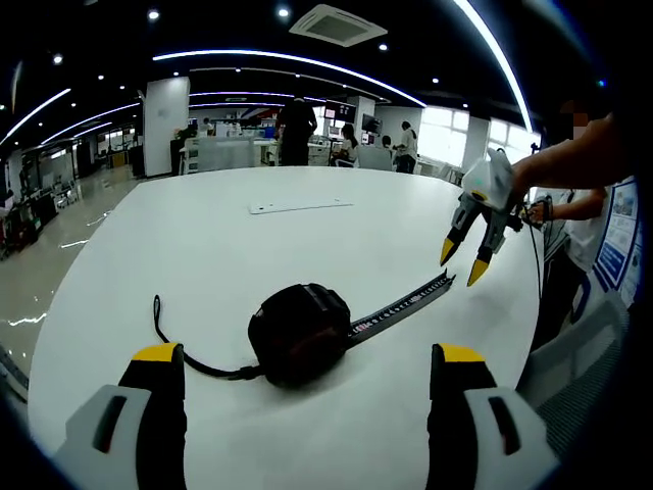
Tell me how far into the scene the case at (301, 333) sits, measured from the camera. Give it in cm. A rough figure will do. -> ~14 cm
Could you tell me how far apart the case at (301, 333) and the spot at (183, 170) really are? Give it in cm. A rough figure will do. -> ~333 cm
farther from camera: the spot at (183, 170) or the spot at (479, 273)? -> The spot at (183, 170)
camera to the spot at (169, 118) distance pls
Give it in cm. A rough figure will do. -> ~355 cm
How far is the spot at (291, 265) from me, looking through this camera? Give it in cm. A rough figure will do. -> ~33 cm
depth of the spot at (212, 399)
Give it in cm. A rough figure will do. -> ~14 cm
